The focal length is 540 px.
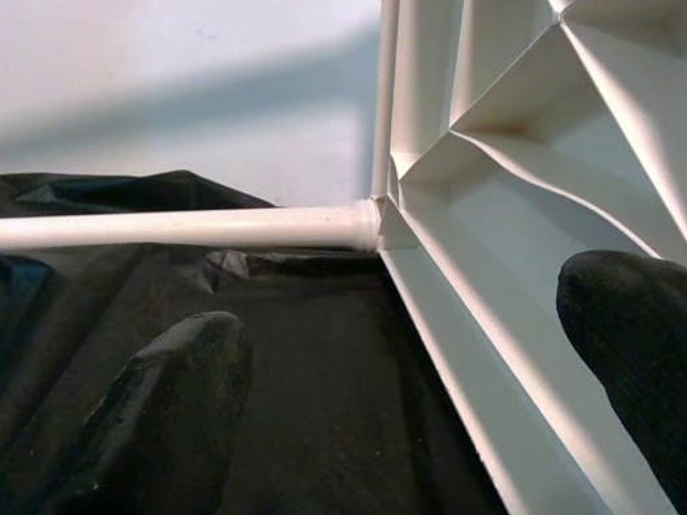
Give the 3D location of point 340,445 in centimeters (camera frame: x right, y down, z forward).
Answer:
(-0.2, 9.6, 27.5)

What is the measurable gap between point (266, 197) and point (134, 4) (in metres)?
0.23

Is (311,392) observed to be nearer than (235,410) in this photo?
No

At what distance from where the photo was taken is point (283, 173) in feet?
1.88

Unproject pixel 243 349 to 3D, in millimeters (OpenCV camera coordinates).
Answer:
(-19, 17, 102)

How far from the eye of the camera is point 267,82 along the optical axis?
0.54 m

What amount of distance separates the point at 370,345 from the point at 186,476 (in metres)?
0.30

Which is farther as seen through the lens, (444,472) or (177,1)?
(177,1)

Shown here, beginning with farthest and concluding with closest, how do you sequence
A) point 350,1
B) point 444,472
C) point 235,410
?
point 350,1, point 444,472, point 235,410

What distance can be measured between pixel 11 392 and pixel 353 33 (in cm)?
41.7

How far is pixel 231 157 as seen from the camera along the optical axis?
0.57 m

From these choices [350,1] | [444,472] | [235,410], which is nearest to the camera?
[235,410]

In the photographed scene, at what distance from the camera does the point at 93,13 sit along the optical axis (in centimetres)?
51.6

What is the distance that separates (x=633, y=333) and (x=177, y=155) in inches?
21.59

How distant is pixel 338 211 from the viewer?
0.40 meters

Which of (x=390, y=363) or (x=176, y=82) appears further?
(x=176, y=82)

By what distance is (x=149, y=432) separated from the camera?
65 mm

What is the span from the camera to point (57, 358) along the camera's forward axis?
0.31 meters

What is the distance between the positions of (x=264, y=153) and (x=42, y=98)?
232 mm

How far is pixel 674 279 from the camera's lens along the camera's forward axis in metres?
0.07

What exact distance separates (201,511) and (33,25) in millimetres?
589

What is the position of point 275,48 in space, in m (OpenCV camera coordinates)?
(-0.068, -0.209, 0.526)

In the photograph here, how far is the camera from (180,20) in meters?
0.52
